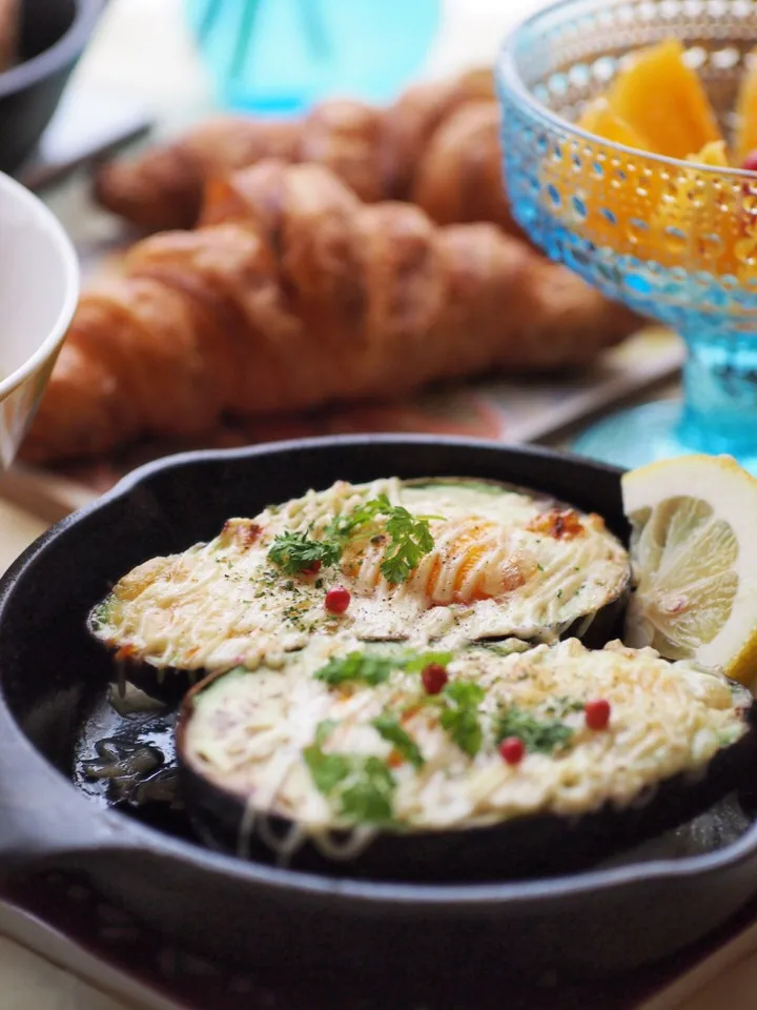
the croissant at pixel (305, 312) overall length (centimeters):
15.1
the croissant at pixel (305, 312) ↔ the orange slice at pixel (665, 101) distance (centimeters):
10.8
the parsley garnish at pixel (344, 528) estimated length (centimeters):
3.2
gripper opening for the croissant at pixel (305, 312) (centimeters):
6.4
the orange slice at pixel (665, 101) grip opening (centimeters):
2.8
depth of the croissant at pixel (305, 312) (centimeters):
55.7
